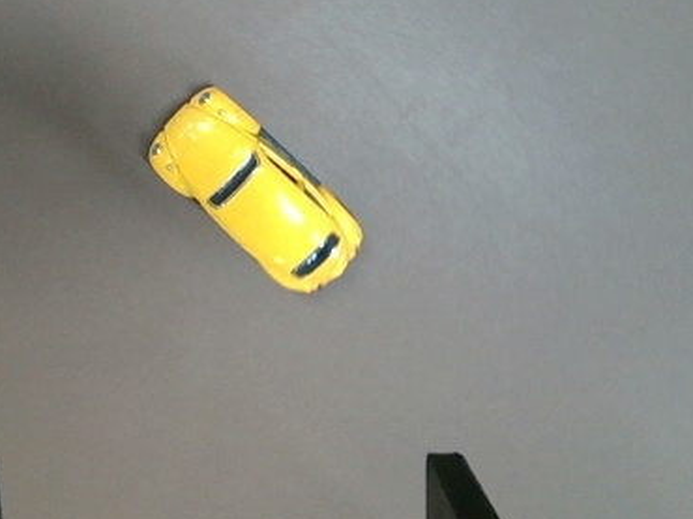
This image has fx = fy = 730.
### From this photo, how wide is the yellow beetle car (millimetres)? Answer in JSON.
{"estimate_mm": 41}

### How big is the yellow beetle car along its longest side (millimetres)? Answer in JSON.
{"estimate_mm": 97}

